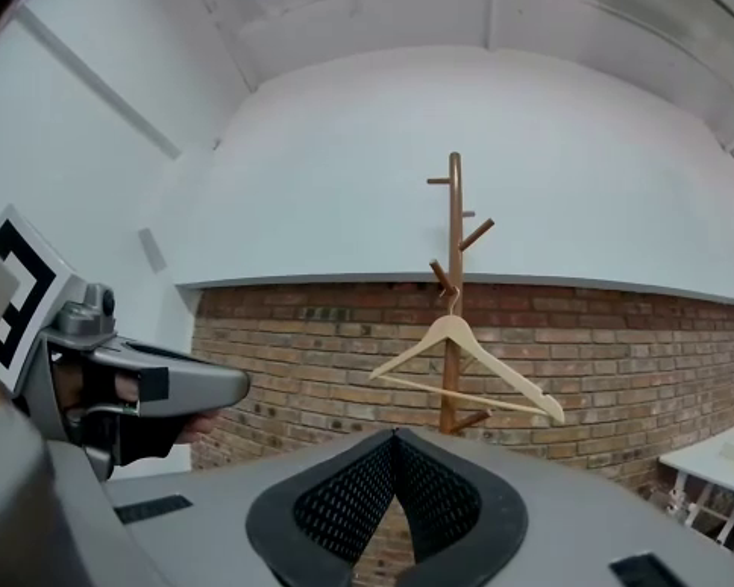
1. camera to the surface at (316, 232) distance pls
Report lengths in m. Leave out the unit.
0.837
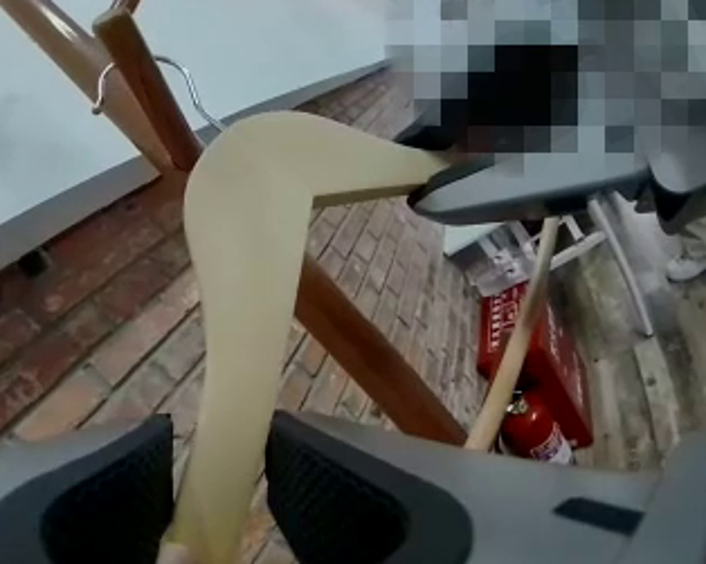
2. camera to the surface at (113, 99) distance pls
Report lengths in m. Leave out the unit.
0.147
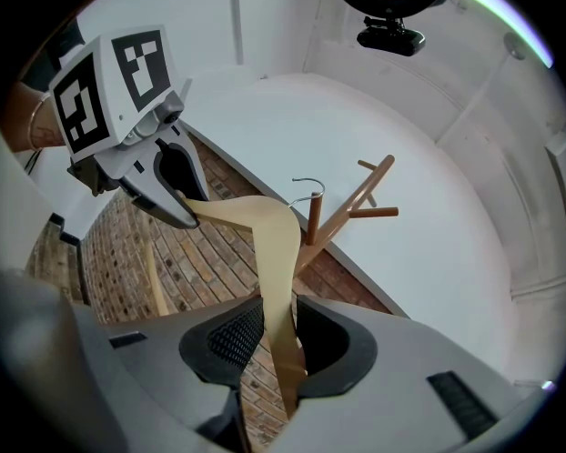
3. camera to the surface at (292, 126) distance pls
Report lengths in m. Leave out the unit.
0.628
